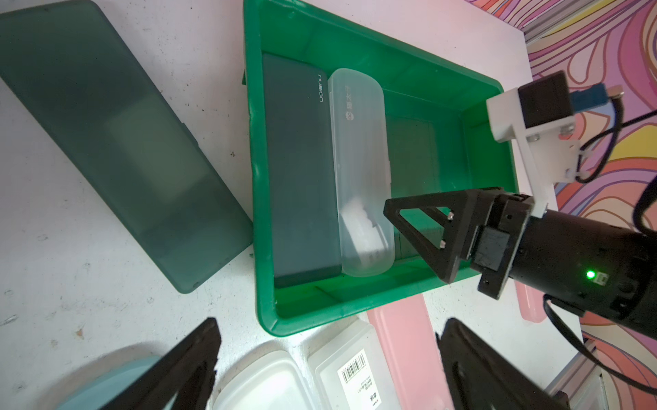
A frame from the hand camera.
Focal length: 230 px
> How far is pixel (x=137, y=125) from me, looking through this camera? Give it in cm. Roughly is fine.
16 centimetres.
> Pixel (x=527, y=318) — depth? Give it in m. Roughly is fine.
0.40 metres.
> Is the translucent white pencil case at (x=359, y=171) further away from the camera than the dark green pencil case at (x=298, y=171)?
Yes.
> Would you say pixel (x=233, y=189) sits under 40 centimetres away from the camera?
Yes.
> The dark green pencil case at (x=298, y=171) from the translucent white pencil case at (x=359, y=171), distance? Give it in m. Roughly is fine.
0.07 metres.
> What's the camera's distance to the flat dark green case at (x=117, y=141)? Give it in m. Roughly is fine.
0.16 metres.
